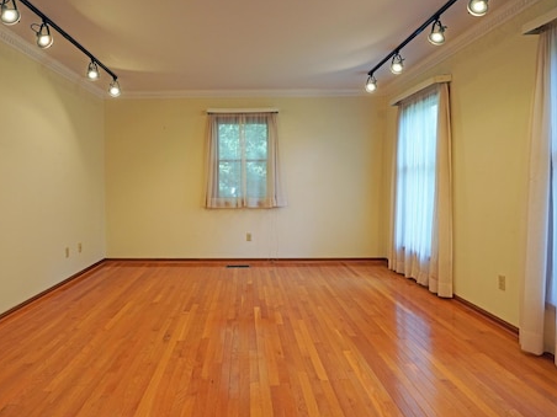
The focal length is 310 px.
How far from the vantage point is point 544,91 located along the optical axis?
7.72ft

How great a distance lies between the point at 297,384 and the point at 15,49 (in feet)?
12.4

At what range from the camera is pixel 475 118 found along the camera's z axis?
10.3ft

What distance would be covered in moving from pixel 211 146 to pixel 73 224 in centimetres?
218

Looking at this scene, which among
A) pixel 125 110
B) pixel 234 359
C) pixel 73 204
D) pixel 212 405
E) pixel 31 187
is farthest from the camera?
pixel 125 110

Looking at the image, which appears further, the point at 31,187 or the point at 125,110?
the point at 125,110

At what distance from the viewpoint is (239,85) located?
14.4 ft

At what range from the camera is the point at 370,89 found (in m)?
3.89

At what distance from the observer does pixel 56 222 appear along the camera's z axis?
11.0 ft

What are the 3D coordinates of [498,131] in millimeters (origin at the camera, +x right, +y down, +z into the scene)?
(1852, -682, 2902)

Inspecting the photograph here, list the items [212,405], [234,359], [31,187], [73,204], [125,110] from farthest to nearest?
[125,110] → [73,204] → [31,187] → [234,359] → [212,405]

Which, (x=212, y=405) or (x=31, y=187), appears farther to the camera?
(x=31, y=187)

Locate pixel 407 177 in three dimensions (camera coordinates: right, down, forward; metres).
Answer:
(1.61, -0.42, 4.23)

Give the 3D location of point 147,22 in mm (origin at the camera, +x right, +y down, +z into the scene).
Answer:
(-1137, -1608, 2455)

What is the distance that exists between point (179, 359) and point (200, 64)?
121 inches

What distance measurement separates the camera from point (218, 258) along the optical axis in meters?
4.91

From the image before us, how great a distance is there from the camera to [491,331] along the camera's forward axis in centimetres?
290

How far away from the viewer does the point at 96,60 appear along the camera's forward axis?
3169mm

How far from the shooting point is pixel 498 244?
9.76 feet

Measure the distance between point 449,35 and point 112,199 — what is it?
4779 mm

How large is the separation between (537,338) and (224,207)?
361cm

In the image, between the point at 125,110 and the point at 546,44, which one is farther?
the point at 125,110

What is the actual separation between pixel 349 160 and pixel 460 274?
2196 mm
